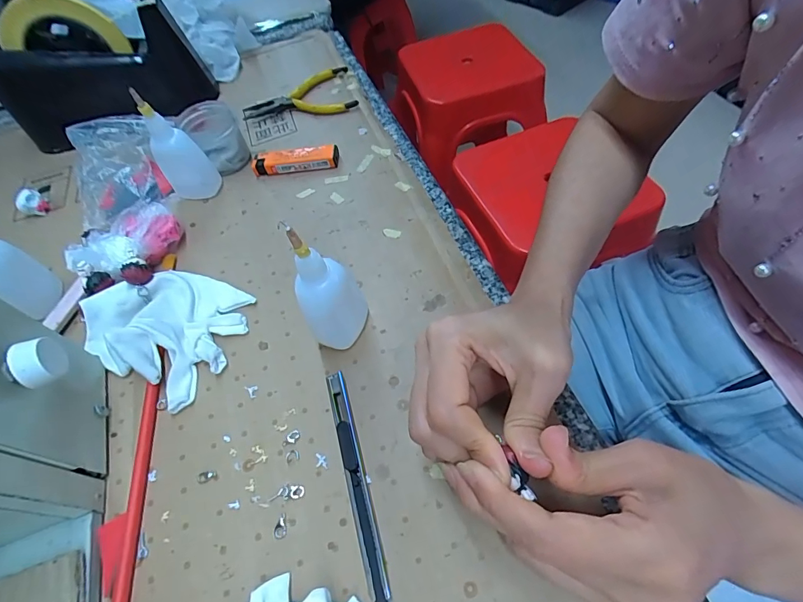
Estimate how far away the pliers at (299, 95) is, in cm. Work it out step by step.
Edges: (243, 112), (358, 102)
True span across the line of sight ≈ 12.4 cm
Span in pixels = √((358 - 243)² + (112 - 102)²) = 115 px
Focal length ≈ 420 px
Depth = focal length × true span / span in pixels = 420 × 12.4 / 115 = 45.3 cm
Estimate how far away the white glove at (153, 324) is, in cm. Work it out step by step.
Edges: (99, 292), (219, 374)
True span across the line of sight ≈ 10.6 cm
Span in pixels = √((219 - 99)² + (374 - 292)²) = 145 px
Depth = focal length × true span / span in pixels = 420 × 10.6 / 145 = 30.7 cm
